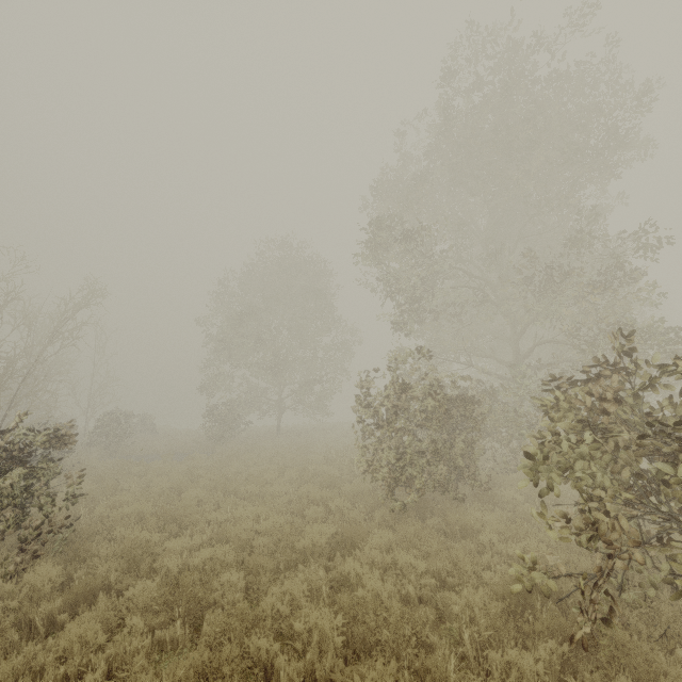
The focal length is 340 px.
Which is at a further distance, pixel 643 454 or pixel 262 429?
pixel 262 429

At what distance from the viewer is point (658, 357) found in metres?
4.89

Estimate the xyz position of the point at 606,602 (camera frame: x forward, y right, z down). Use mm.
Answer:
(5008, 3905, 3842)

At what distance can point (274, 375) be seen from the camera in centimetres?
2427

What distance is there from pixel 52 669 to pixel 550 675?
551 centimetres

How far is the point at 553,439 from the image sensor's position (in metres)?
4.51

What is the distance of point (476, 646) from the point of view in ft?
13.8

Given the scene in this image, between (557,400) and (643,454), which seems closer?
(643,454)

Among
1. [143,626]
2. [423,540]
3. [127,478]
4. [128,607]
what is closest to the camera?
[143,626]

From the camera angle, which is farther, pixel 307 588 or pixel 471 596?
pixel 307 588

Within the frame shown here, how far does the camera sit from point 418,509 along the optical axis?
28.8 ft

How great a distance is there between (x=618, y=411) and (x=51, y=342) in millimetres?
19618

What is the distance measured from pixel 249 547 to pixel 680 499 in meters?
7.03

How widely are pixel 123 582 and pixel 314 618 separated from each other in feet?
12.0

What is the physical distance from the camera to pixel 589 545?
4.13 metres

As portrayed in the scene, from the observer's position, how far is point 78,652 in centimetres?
394

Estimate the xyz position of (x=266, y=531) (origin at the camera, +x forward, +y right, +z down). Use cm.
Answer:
(734, -159, 409)

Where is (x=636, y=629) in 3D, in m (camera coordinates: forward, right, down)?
(4.25, 3.68, 3.59)

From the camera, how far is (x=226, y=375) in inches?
1046

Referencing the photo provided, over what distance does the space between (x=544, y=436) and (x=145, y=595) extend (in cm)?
617

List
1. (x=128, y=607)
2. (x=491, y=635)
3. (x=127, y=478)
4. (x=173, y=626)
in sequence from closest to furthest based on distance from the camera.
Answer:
(x=491, y=635) < (x=173, y=626) < (x=128, y=607) < (x=127, y=478)

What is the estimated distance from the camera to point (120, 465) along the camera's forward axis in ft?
52.7

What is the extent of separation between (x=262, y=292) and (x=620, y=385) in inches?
932
